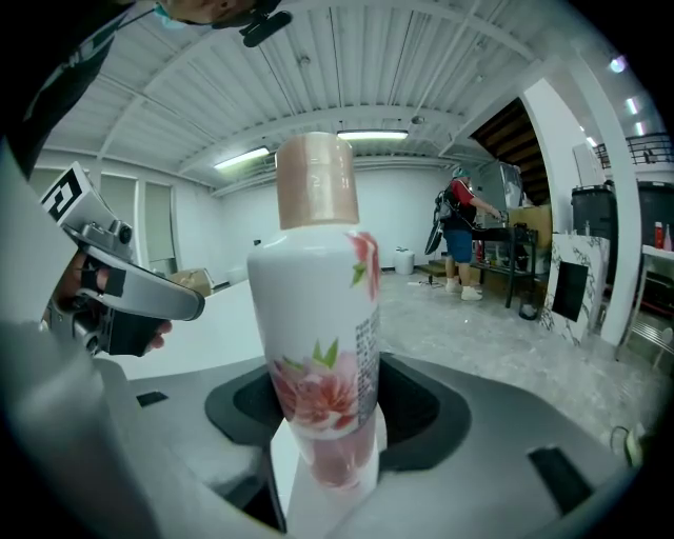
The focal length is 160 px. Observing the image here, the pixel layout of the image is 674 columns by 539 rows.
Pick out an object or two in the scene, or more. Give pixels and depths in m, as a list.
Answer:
- white bottle (320, 347): 0.040 m

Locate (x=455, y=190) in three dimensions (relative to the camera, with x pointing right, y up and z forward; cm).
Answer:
(135.0, 94.3, 145.6)

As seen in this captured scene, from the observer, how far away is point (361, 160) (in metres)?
2.92

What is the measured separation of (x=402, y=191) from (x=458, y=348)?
3622mm

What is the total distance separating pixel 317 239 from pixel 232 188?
4507 millimetres

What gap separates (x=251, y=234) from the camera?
3720 mm

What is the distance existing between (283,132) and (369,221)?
2538 millimetres

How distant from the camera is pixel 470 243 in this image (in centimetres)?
157.3

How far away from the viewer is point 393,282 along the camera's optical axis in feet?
8.97

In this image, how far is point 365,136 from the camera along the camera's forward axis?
6.872 ft

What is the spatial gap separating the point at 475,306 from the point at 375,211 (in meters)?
2.87

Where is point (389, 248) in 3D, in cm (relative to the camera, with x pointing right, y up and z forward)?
(123.2, 55.3, 368.9)

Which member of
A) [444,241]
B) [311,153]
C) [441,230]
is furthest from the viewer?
[444,241]

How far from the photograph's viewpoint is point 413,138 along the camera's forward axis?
2406 millimetres

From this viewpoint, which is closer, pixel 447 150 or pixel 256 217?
pixel 447 150

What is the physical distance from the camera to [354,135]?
206.4 cm

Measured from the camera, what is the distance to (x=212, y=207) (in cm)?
331.0

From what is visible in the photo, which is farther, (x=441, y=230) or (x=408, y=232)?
(x=408, y=232)
